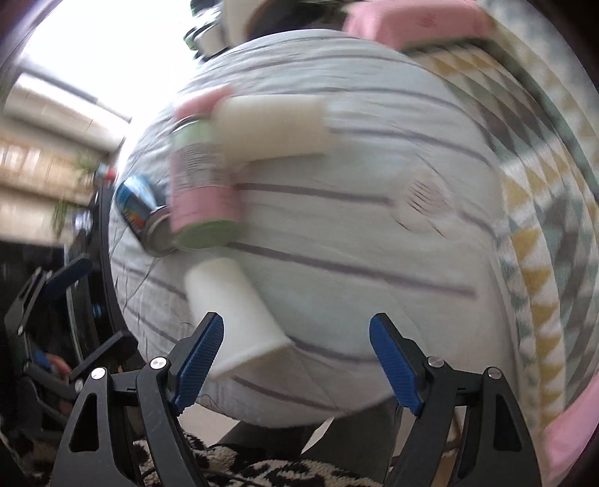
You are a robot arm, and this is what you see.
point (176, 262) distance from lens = 242 mm
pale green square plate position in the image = not in frame
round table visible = yes
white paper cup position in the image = (234, 311)
